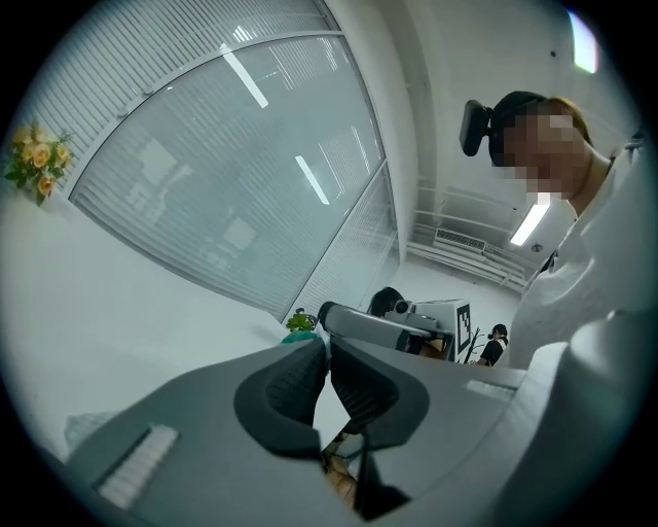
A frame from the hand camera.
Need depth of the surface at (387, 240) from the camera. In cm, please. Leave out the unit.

191.4

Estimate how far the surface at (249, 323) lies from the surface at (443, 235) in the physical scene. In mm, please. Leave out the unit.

2982

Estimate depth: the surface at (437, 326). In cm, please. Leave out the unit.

14.5

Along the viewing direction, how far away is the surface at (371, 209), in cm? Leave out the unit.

132.4

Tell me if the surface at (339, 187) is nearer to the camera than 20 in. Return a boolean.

false

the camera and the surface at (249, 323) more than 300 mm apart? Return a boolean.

true

